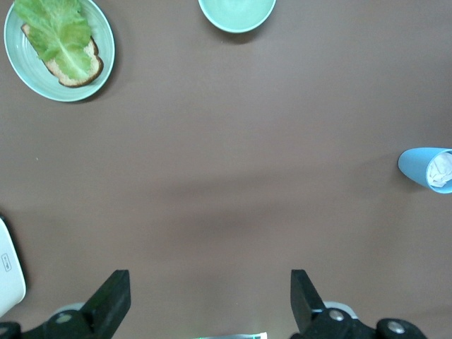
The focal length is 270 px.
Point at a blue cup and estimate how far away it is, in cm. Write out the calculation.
Location: (414, 160)
Edges: (425, 147), (425, 186)
Size in the image = 186 - 147 = 39 px
True size ≈ 7.4 cm
Depth = focal length × true size / size in the image = 270 × 7.4 / 39 = 51.2 cm
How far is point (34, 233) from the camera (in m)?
0.599
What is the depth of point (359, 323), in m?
0.106
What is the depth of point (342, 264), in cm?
61.3
